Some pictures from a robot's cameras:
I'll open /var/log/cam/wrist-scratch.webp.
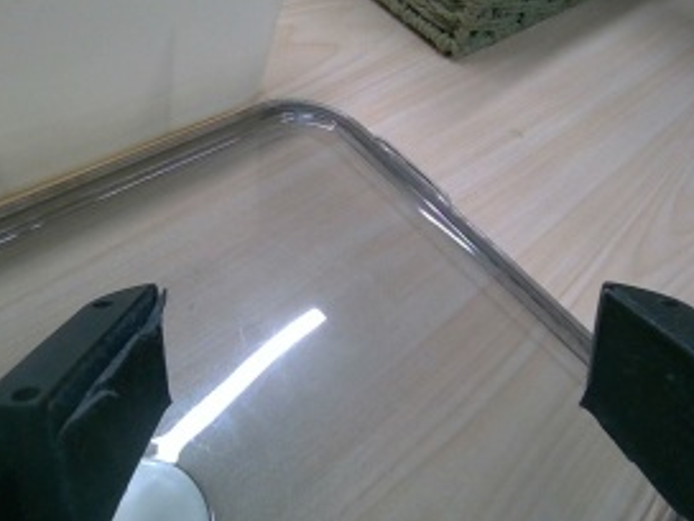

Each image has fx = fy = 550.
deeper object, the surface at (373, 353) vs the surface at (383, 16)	The surface at (383, 16).
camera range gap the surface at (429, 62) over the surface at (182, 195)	3.5 inches.
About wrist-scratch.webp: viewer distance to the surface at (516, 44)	12.1 inches.
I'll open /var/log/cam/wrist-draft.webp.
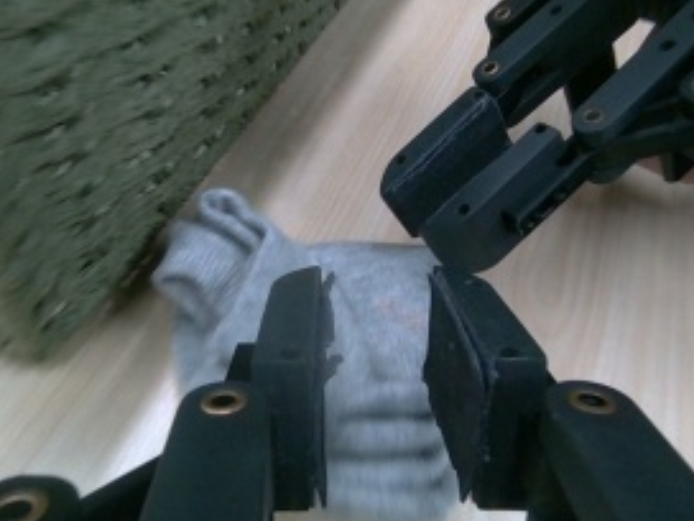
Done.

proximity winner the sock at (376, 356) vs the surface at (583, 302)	The sock at (376, 356).
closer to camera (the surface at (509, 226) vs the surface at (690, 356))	The surface at (509, 226).
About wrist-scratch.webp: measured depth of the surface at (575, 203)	9.6 inches.
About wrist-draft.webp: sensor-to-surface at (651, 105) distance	5.2 inches.
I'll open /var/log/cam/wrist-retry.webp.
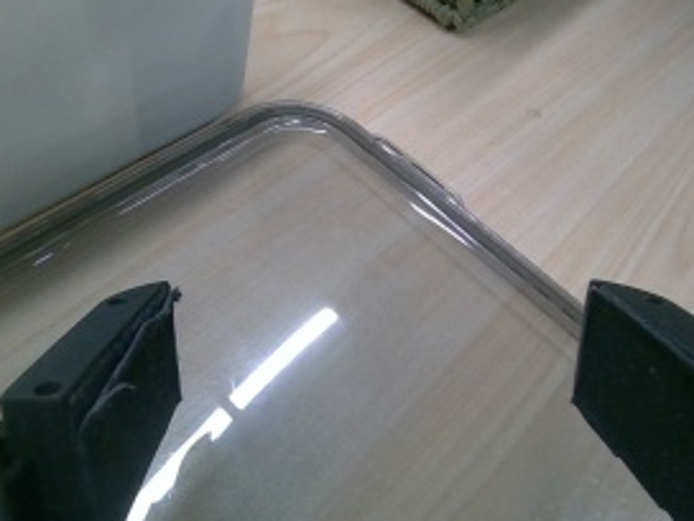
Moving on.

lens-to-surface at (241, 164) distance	7.3 inches.
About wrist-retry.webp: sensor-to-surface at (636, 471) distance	3.3 inches.
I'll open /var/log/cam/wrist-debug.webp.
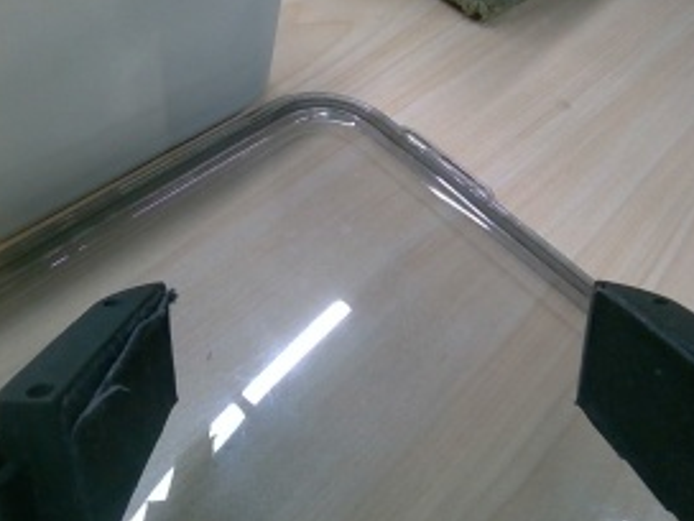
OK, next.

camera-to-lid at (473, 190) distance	7.5 inches.
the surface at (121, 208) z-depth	6.3 inches.
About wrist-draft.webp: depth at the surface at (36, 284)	4.6 inches.
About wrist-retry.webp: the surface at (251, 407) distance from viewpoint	5.6 inches.
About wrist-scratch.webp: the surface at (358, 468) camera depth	5.9 inches.
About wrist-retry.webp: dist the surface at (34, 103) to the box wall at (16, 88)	0.3 inches.
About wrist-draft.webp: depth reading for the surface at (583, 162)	5.3 inches.
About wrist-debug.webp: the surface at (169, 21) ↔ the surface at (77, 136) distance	1.5 inches.
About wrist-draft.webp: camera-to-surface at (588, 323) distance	7.8 inches.
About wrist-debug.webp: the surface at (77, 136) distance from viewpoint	5.4 inches.
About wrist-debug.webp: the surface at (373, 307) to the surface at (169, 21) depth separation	1.0 inches.
